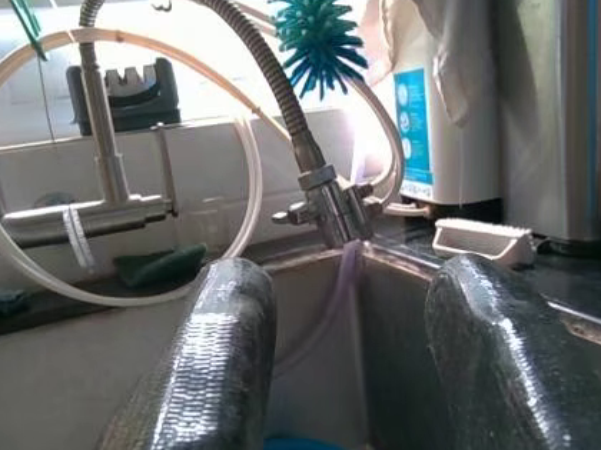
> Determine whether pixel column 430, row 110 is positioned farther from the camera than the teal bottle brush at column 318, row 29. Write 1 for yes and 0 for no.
1
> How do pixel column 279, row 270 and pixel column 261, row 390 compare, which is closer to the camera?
Pixel column 261, row 390.
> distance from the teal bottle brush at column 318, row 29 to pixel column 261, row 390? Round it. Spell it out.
Thirty-five centimetres.
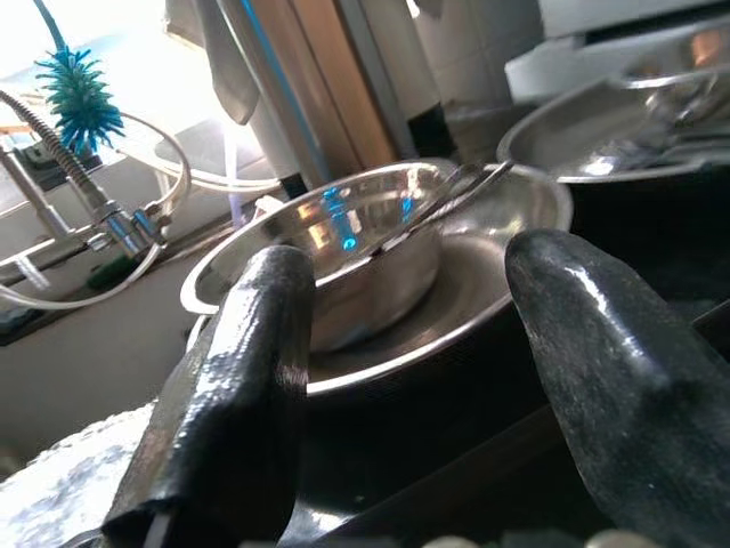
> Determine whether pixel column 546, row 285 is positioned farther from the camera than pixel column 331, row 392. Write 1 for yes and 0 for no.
0
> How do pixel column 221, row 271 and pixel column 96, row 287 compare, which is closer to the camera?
Pixel column 221, row 271.
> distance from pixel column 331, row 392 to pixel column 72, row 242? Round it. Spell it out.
Fifty-five centimetres.
